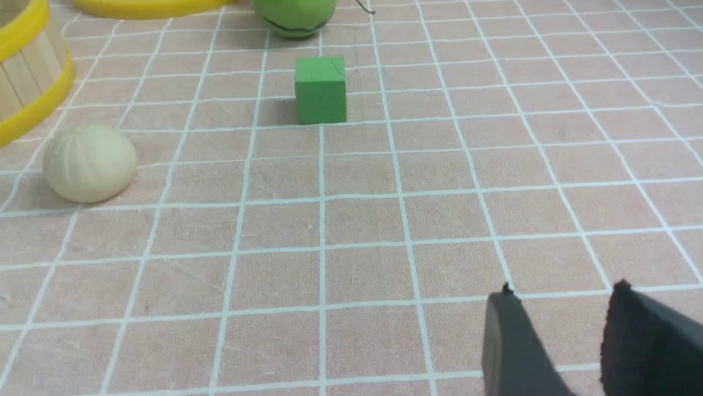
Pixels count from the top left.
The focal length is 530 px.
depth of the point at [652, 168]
32.9 cm
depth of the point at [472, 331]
25.1 cm
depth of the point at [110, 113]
40.0 cm
